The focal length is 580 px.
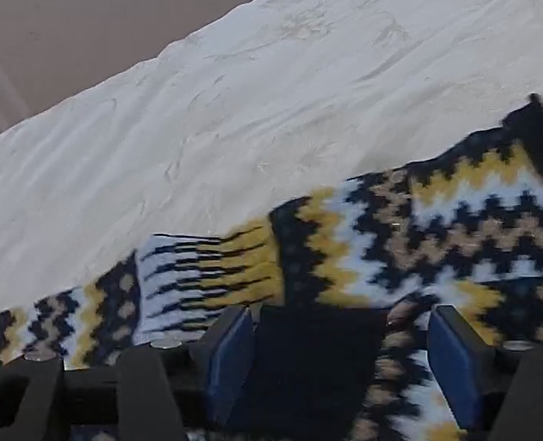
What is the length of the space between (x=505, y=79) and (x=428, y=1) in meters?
0.130

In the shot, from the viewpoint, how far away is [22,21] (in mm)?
1015

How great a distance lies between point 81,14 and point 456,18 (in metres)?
0.892

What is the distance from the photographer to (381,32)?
0.377 m

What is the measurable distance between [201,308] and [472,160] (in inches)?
5.29

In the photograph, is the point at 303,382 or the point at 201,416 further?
the point at 303,382

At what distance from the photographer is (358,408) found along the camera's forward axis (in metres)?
0.186

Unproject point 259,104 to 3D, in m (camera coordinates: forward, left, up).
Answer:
(0.373, 0.008, 0.076)

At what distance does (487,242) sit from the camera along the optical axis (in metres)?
0.210

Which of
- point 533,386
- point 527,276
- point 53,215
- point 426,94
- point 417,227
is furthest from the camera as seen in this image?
point 53,215

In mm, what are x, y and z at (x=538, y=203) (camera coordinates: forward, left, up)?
(211, -105, 6)

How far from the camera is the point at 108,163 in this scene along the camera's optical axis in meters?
0.403

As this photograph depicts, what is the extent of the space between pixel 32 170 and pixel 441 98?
329 millimetres

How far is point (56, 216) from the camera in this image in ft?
1.248

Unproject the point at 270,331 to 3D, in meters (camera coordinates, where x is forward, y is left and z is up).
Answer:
(0.227, 0.001, -0.044)

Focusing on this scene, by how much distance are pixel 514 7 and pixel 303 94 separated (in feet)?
0.484

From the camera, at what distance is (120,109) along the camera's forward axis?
18.20 inches

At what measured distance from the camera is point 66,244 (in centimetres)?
35.0

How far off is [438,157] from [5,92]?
1.052 meters

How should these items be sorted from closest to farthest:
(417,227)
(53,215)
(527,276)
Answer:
(527,276)
(417,227)
(53,215)

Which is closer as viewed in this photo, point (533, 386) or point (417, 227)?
point (533, 386)

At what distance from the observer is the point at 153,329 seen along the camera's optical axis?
0.252 meters
